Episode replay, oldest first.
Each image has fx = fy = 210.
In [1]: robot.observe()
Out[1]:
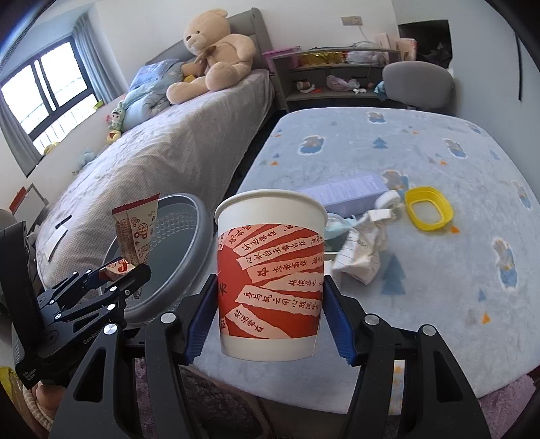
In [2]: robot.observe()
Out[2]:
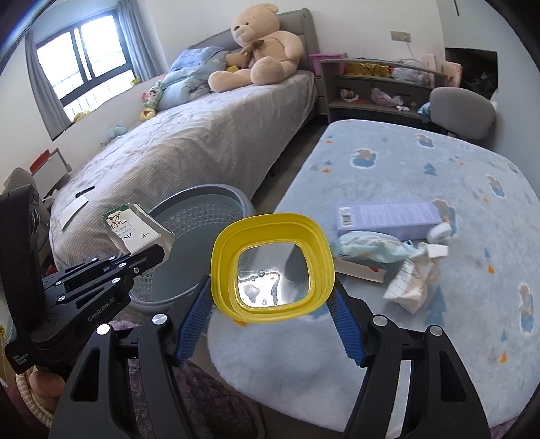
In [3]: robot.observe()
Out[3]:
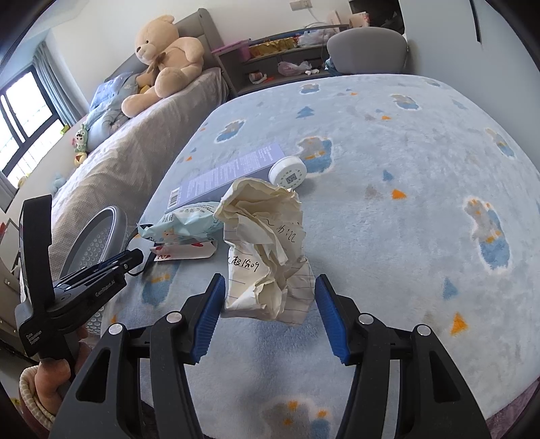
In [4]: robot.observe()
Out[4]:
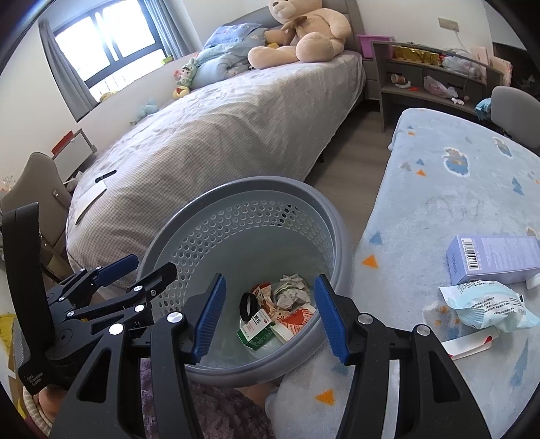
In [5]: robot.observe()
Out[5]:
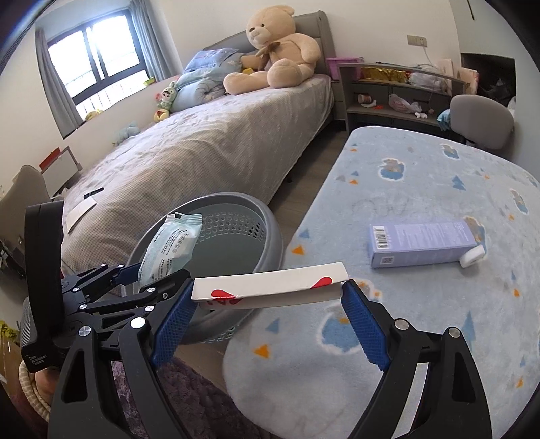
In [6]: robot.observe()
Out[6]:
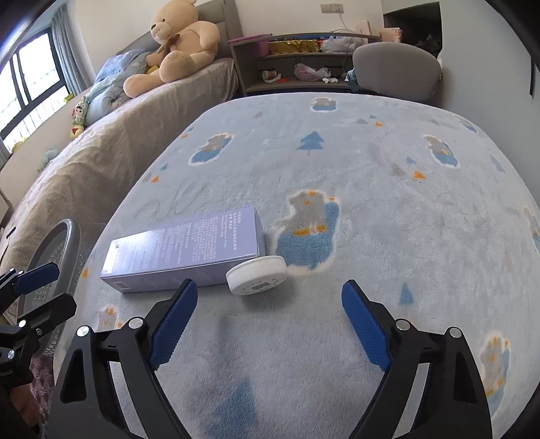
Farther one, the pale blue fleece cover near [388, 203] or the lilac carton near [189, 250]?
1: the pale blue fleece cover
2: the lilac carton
1
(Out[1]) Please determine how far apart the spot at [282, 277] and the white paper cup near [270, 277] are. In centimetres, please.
0.5 cm
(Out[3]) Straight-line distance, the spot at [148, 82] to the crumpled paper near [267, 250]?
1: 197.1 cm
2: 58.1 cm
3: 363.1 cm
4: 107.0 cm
1
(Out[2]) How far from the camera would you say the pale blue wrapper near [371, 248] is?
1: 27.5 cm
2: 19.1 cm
2
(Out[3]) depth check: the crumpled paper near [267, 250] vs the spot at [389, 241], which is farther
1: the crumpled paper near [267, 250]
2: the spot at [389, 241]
2
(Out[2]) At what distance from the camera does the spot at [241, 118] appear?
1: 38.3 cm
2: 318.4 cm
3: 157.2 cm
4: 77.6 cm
4
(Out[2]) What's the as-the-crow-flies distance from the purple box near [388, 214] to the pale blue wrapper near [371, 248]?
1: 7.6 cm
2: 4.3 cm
1
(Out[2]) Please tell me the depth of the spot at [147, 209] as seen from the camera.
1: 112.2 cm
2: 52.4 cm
2
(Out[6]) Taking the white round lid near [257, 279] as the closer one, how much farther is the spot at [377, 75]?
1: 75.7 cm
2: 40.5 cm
2
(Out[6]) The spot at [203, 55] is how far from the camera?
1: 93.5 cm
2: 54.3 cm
1
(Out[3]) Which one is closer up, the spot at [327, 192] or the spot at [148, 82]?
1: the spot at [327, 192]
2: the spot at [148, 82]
1
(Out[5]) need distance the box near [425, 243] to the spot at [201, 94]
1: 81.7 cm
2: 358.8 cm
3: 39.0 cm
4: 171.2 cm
4
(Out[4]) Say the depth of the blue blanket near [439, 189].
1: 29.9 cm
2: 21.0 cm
2
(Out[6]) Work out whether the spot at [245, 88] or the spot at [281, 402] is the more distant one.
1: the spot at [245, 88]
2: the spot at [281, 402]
1
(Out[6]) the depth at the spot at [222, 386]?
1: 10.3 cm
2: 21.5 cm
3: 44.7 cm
1
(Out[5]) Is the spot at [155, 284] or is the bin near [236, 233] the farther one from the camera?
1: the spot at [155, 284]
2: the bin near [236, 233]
2
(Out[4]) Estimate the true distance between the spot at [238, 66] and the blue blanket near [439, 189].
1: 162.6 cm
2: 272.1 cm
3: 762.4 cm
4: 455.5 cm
1
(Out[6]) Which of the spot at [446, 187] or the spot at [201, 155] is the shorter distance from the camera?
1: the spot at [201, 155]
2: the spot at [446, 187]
2
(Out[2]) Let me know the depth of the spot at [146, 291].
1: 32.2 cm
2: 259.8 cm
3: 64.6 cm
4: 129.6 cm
1
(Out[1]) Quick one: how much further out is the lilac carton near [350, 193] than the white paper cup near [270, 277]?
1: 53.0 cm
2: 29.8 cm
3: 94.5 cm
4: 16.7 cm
4
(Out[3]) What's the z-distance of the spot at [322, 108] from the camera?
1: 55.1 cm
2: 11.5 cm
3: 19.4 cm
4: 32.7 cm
4
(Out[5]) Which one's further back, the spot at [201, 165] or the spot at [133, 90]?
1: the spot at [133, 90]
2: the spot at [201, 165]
1
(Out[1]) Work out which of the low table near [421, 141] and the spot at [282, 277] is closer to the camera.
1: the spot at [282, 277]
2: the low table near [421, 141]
1
